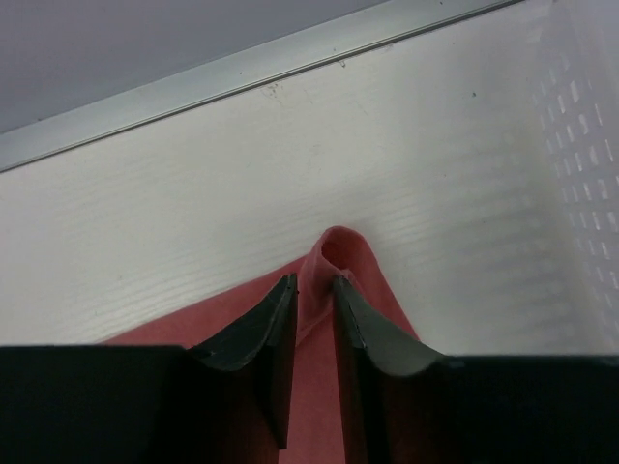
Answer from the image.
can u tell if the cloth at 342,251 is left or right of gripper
Right, no doubt.
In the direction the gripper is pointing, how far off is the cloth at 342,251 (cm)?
About 3.1 cm along the axis.
